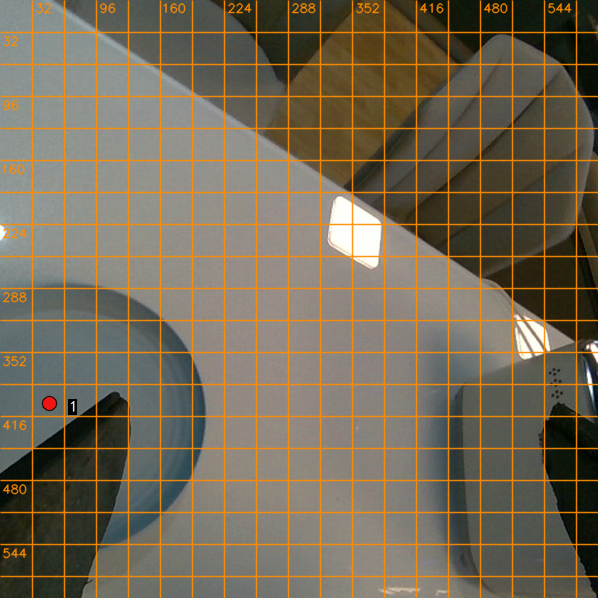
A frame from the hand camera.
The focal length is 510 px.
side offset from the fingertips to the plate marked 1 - 0.18 m to the left
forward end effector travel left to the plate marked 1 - 0.21 m
